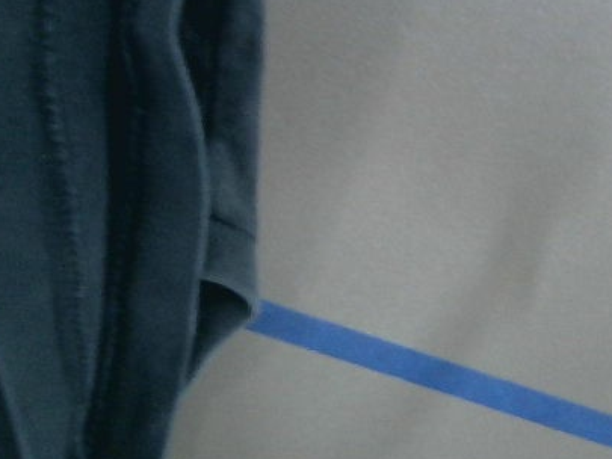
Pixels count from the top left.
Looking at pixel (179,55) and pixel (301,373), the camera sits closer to pixel (179,55).
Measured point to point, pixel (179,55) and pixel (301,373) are 9.5 cm apart.
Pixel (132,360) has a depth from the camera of 19.2 cm.
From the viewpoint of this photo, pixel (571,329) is 20.5 cm away.
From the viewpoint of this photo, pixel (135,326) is 18.8 cm away.
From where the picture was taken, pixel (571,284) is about 20.2 cm away.
